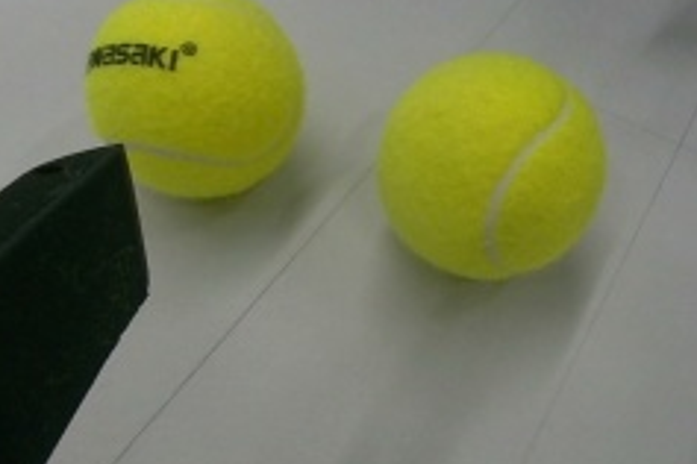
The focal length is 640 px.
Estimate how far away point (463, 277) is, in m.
0.189
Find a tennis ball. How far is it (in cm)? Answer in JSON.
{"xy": [192, 86], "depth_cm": 17.4}
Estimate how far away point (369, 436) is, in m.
0.175
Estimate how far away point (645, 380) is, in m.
0.189
